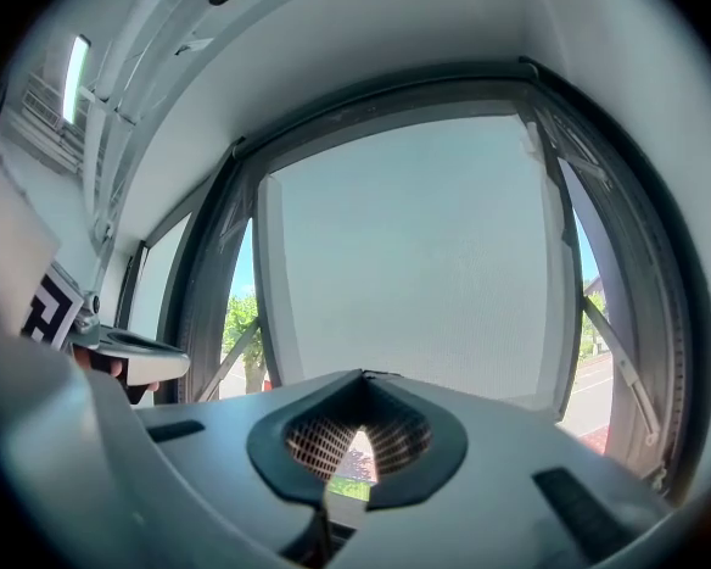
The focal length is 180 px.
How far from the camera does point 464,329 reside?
0.356 m

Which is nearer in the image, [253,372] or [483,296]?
[483,296]

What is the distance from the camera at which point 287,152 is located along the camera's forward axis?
0.432m

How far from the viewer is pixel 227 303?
44.8cm

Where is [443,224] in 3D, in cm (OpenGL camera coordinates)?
(18.9, 12.7, -35.8)

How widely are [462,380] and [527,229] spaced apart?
1.190ft

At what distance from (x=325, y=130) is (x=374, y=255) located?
33.4cm

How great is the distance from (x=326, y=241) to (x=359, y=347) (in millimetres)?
279

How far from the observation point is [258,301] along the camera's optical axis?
514mm

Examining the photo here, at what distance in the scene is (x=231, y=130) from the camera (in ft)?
1.435

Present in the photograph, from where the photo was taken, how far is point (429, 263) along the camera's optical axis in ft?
1.232

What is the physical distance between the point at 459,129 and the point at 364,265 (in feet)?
1.349

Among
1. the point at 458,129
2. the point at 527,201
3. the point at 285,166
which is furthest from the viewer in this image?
the point at 285,166

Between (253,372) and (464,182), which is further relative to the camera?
(253,372)

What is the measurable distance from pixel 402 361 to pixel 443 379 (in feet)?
0.349

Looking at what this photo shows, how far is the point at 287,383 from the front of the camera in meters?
0.538

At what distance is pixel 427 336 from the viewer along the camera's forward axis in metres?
0.386

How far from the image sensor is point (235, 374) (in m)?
0.429

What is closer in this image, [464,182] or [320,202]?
[464,182]

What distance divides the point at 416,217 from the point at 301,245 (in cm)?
30.8

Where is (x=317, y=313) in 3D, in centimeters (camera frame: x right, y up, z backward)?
(-10.2, -7.8, -48.3)

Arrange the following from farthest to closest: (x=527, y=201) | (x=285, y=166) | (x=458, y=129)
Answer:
(x=285, y=166) > (x=458, y=129) > (x=527, y=201)

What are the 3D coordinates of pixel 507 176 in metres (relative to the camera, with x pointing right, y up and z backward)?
(0.333, 0.235, -0.294)
